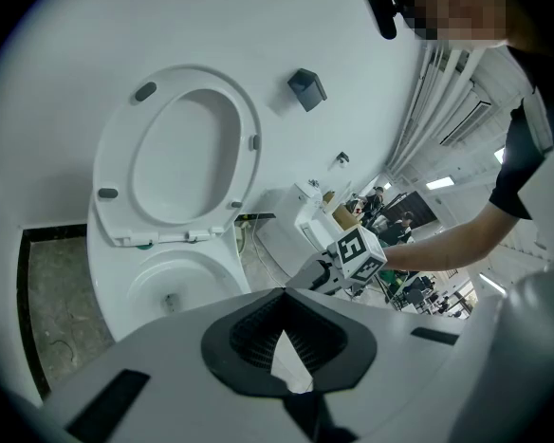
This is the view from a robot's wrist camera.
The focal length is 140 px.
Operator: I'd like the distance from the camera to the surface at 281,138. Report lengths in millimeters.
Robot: Looks like 799 mm.
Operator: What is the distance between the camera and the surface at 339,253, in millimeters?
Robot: 256 mm, roughly.
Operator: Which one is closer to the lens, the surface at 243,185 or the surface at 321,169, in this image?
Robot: The nearer one is the surface at 243,185.
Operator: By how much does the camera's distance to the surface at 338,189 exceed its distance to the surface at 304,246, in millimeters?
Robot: Looks like 1307 mm.
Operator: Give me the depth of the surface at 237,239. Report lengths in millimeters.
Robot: It's roughly 1064 mm from the lens.
